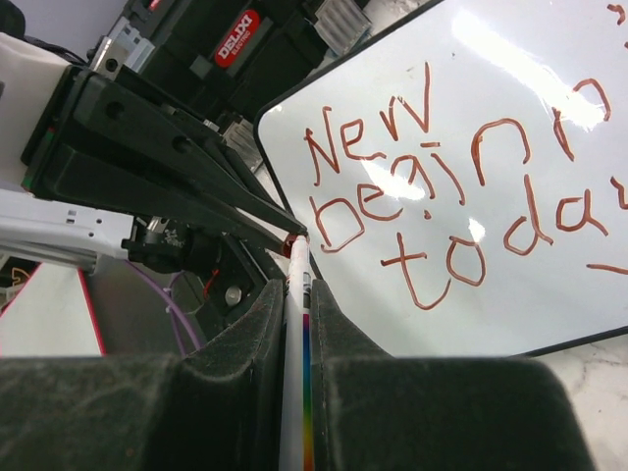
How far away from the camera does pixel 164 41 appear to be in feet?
1.481

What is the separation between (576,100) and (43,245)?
80.4cm

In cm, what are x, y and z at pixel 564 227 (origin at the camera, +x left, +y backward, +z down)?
(-19.1, -29.4, -0.8)

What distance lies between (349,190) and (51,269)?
2.628ft

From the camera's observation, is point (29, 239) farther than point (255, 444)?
Yes

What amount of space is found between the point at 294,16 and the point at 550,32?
12.80 inches

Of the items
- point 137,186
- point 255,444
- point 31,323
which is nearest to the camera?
point 255,444

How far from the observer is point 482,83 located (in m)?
0.298

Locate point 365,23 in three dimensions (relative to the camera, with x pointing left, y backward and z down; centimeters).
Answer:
(-7.0, -54.8, -30.8)

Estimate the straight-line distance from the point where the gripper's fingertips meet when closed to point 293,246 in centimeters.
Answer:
4.0

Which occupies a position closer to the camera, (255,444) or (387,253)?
(255,444)

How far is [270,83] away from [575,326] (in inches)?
18.14

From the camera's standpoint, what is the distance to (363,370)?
37 mm

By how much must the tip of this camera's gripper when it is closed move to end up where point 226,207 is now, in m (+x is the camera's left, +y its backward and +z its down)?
(0.044, -0.065, -0.036)

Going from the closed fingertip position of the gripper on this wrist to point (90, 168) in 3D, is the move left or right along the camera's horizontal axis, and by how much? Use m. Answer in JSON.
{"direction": "left", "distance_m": 0.094}

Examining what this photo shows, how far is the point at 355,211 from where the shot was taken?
1.148 ft

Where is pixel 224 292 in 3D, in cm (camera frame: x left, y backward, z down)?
(13.5, -56.3, 8.1)

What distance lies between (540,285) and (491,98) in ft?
0.502

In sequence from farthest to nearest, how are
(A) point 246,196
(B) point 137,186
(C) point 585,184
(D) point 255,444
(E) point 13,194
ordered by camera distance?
(E) point 13,194 > (C) point 585,184 > (A) point 246,196 > (B) point 137,186 > (D) point 255,444

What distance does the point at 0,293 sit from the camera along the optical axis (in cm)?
218.2

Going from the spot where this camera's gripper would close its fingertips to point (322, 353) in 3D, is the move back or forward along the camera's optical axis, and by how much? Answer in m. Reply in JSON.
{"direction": "back", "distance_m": 0.067}

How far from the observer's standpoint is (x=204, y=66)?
1.575ft

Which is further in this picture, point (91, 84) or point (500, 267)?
point (500, 267)

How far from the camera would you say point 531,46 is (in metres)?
0.283

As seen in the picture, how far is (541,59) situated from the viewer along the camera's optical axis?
0.927 feet

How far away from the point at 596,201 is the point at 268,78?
41.9 cm

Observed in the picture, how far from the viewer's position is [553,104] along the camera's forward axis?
0.284 m
